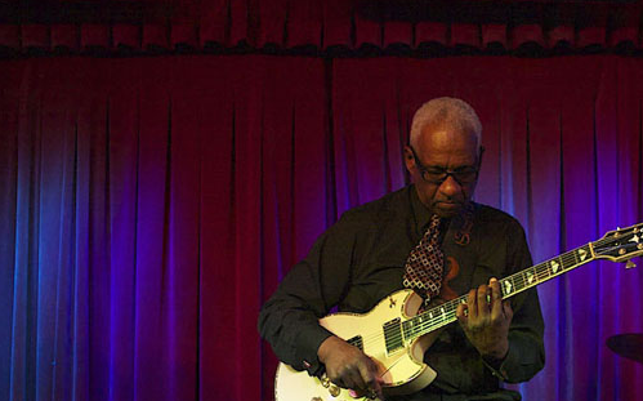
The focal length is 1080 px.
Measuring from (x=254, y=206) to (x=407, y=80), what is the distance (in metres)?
1.03

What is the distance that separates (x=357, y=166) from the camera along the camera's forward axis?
555 cm

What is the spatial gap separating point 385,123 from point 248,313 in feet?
3.93

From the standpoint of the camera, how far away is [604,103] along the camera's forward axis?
5568 mm

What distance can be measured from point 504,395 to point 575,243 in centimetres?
183

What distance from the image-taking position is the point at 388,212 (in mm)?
4123

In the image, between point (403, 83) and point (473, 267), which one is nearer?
point (473, 267)

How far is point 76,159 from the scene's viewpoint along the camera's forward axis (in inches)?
223

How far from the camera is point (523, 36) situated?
17.9 ft

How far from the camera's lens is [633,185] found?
17.9ft

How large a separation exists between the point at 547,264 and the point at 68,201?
284 centimetres

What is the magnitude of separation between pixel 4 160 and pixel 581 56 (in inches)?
118

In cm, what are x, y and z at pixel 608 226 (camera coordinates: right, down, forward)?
(148, 13, 546)

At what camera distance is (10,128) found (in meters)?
5.75

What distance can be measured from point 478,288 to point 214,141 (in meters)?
2.37

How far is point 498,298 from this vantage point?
138 inches

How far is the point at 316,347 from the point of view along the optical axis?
363 cm

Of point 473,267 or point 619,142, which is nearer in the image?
point 473,267

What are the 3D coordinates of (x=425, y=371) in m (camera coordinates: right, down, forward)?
(0.35, 0.58, 3.62)

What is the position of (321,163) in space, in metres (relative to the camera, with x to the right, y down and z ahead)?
(0.00, -0.19, 5.55)

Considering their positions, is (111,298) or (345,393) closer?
(345,393)
